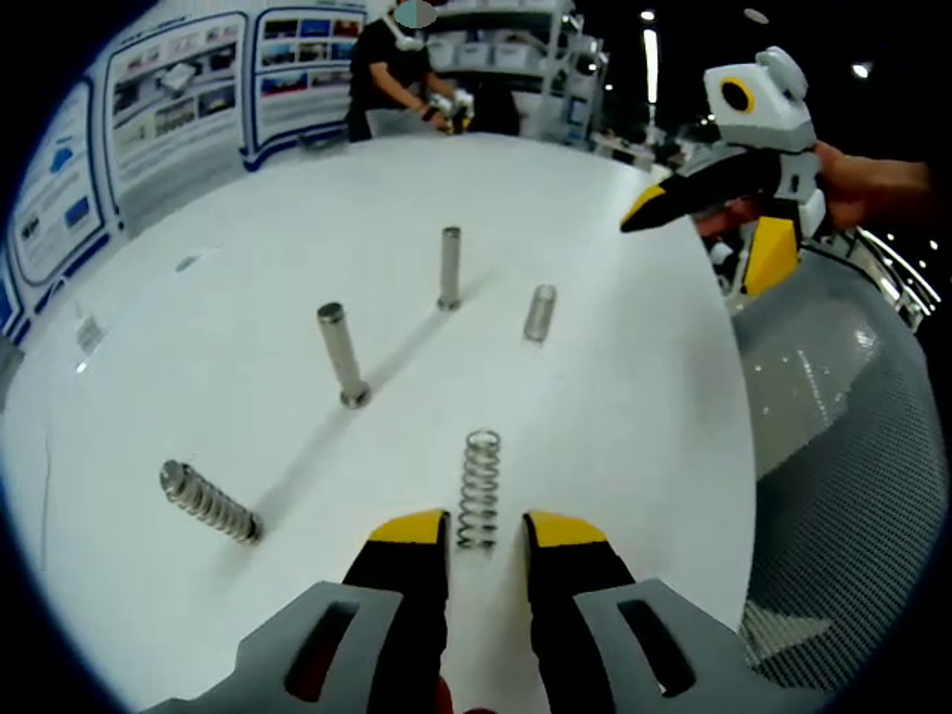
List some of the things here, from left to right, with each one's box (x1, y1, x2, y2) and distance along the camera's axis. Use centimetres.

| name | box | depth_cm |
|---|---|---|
| metal pin | [317, 302, 370, 409] | 11.5 |
| metal pin | [437, 226, 461, 311] | 17.6 |
| metal coil spring | [457, 430, 501, 549] | 11.6 |
| metal pin | [524, 286, 556, 344] | 20.5 |

